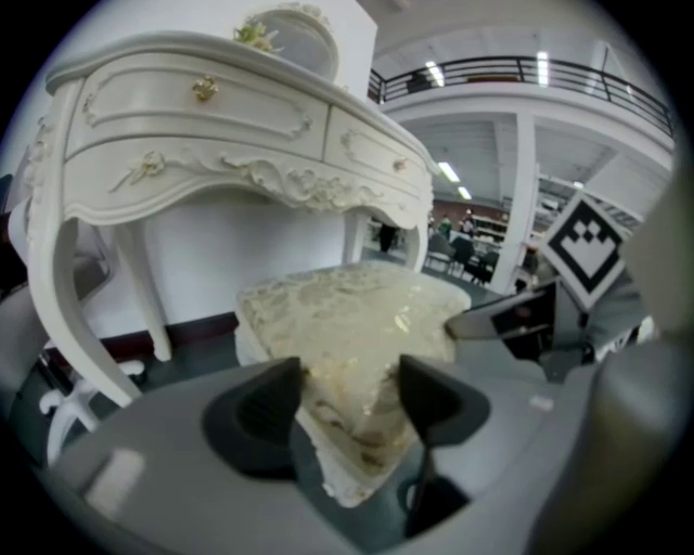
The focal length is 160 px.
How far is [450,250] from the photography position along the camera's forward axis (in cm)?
235.0

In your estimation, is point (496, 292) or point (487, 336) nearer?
point (487, 336)

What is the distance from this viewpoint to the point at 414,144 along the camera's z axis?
1.111ft

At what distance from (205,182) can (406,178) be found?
0.43 m

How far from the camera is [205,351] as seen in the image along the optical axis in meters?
0.49

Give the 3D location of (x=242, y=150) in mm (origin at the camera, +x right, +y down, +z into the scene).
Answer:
(-136, -169, 159)

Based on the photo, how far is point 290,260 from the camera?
0.72 meters

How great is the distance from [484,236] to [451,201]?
199.6 cm

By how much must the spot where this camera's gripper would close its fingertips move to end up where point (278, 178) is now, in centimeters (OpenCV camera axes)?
(-10.8, -20.1, 9.8)

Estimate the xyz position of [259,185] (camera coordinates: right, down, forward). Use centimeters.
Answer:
(-12.1, -13.1, 19.6)

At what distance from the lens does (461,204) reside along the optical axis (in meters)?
5.42

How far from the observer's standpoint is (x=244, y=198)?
49.6cm

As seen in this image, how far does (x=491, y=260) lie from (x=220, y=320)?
326.0 centimetres

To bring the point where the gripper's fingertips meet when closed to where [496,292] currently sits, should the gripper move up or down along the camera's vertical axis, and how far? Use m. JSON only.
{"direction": "down", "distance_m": 0.113}

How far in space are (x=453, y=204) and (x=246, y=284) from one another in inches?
295.18

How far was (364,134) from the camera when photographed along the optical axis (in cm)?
27.1

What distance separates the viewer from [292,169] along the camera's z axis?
0.22 metres

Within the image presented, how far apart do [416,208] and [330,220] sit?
441 mm

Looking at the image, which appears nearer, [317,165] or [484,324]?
[484,324]

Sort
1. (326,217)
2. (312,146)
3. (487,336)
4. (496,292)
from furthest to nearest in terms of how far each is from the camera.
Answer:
(496,292)
(326,217)
(312,146)
(487,336)

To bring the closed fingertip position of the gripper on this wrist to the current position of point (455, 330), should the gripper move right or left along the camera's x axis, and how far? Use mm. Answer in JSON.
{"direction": "right", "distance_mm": 106}

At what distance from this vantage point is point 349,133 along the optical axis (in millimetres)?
253

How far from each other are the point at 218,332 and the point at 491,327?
2.757 ft

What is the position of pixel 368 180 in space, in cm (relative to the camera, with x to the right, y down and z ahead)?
(4.6, -21.2, 31.9)

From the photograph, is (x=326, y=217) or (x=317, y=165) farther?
(x=326, y=217)

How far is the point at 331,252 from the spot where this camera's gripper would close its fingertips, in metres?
0.77

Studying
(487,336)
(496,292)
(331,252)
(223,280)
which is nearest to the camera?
(487,336)
